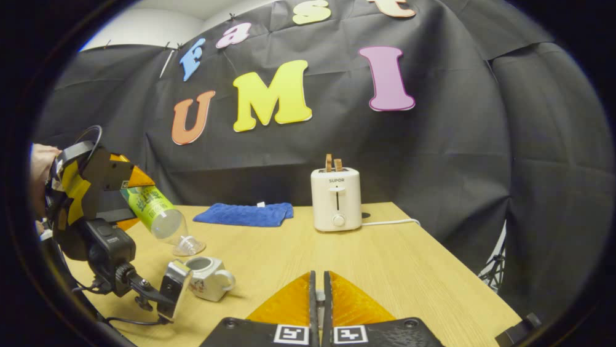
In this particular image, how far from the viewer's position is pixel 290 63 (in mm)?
770

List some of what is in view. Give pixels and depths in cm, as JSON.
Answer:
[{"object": "light wooden table", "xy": [394, 267], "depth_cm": 28.3}, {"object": "teapot", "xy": [208, 277], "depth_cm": 20.2}, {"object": "blue cloth", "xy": [243, 213], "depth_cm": 67.1}, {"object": "white toaster", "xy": [335, 199], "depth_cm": 49.0}]

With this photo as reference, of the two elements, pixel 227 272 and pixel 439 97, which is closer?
pixel 227 272

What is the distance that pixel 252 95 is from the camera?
0.842m

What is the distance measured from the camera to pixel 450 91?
0.560m

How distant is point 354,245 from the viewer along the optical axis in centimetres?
40.9

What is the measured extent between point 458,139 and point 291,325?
0.778 m

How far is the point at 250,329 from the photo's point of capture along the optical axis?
0.059 m

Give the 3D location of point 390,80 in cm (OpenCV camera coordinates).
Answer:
(28.6, -39.4, 62.5)

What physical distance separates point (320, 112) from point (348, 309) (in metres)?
0.743

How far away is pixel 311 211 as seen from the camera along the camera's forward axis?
0.735 m

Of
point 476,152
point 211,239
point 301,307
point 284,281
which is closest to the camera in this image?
point 301,307

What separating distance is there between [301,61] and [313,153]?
1.536 ft

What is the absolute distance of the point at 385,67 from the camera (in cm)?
62.3

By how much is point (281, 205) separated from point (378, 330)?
2.482 ft

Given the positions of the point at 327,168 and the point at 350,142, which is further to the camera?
the point at 350,142

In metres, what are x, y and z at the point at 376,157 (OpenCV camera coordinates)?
(0.248, -0.074, 0.708)

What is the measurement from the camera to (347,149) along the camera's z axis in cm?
73.0
